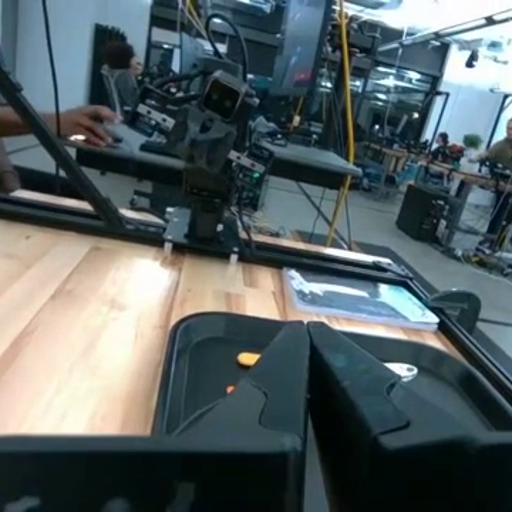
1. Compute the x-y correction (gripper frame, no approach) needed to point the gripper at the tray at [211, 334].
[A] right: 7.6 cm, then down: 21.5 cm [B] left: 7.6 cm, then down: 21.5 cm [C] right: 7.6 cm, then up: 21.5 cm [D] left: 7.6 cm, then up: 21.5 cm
B
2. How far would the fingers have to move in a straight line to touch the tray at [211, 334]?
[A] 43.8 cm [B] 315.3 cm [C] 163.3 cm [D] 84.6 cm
A
